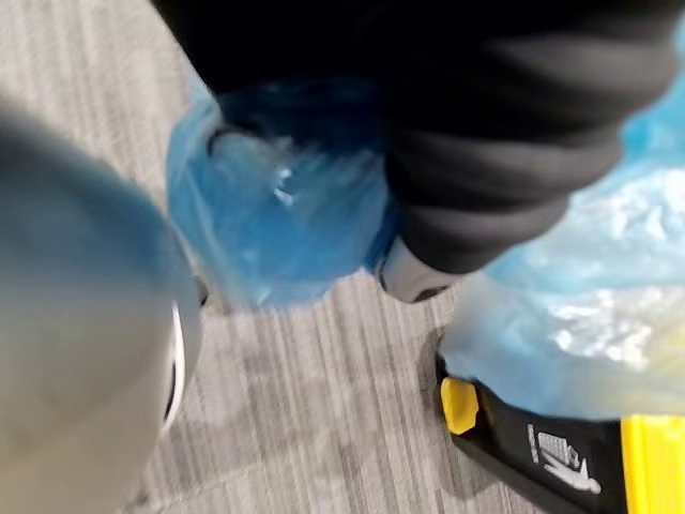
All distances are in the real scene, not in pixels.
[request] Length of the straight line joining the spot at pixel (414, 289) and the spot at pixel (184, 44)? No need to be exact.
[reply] 8 centimetres
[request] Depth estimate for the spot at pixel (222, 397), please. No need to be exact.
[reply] 54 centimetres
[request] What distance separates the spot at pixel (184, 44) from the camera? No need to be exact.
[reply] 7 centimetres
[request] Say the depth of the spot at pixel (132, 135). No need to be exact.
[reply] 50 centimetres
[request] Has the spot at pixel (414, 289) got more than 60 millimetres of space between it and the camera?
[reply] Yes
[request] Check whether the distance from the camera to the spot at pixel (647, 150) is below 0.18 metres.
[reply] Yes
